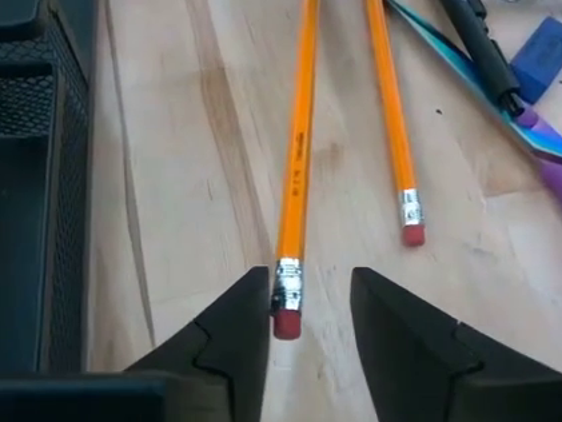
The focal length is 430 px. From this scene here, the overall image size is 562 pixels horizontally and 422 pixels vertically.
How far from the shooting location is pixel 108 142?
0.540 ft

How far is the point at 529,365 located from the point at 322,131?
0.421 feet

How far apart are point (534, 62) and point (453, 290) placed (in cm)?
11.7

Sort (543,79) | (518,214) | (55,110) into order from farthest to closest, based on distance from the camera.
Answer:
(543,79)
(518,214)
(55,110)

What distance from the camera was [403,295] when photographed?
8.9cm

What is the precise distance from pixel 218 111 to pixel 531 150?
0.423 feet

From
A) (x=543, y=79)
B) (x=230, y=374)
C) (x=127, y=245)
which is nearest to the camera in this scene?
(x=230, y=374)

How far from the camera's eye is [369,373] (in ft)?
0.302

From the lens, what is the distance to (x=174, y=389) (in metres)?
0.035

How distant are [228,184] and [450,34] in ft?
0.441

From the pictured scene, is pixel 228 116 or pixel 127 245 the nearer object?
pixel 127 245

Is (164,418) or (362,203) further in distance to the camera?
(362,203)

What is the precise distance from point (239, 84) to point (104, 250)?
87mm

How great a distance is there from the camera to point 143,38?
18.8cm

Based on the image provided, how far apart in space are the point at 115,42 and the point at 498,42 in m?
0.179

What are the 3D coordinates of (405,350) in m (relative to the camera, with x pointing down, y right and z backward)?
(0.024, 0.021, -0.074)

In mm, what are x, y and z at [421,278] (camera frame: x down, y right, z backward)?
(24, 50, -154)

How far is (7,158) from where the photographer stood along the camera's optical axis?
15.5 cm

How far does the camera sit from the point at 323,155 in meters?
0.172

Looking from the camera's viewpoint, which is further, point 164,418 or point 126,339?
point 126,339

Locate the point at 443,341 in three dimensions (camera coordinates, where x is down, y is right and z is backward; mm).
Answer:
(21, 26, -69)

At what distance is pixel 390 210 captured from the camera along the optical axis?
0.165 metres

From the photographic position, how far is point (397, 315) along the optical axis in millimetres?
78
